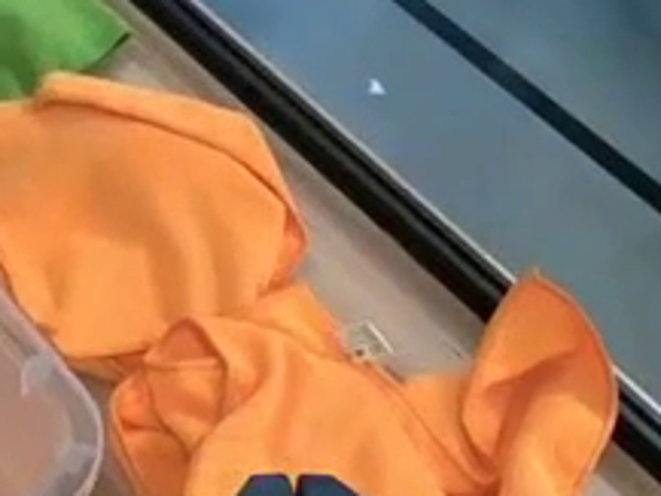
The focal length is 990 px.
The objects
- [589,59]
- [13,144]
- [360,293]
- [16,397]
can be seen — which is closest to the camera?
[16,397]

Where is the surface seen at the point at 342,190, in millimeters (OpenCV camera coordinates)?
(5, -35, 634)

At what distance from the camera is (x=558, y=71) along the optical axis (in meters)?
2.325

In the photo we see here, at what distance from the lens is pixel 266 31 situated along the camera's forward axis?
217.0 cm

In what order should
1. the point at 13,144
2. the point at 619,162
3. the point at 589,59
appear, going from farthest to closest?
the point at 589,59 > the point at 619,162 > the point at 13,144

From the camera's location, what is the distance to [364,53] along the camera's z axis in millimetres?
2201

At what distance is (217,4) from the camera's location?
219.3 cm

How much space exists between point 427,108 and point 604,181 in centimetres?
38.7

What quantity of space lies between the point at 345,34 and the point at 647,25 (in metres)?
0.777

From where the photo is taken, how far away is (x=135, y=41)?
675 millimetres

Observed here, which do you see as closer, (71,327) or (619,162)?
(71,327)

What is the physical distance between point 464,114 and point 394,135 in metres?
0.185

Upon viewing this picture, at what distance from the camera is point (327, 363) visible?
51.6 cm

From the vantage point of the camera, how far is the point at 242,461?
1.472 ft

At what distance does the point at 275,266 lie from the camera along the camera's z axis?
55.1 cm

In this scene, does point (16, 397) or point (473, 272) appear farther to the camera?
point (473, 272)

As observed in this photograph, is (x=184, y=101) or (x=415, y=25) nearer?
(x=184, y=101)

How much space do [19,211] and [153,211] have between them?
72 millimetres

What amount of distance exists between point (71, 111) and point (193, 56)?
0.155m

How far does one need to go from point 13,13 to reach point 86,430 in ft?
1.231

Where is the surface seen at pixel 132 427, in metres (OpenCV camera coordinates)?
(-0.097, 0.088, 0.472)

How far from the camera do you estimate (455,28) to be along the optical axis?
2334 mm

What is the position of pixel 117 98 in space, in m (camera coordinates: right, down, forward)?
(-0.120, -0.083, 0.553)
